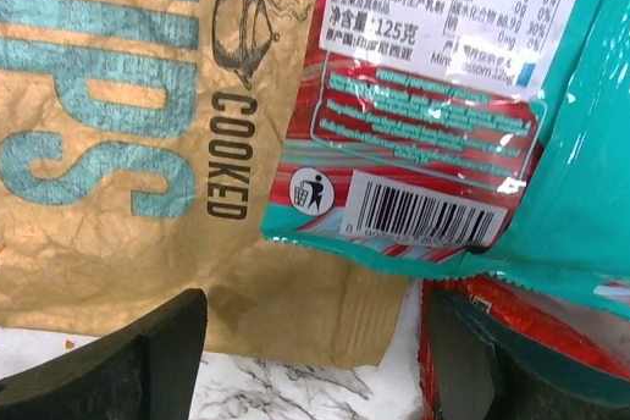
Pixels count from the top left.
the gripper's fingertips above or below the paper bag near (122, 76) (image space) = Below.
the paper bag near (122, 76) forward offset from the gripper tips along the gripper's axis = 3 cm.
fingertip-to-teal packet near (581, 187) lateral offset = Right: 6 cm.
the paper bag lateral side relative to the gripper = Left.
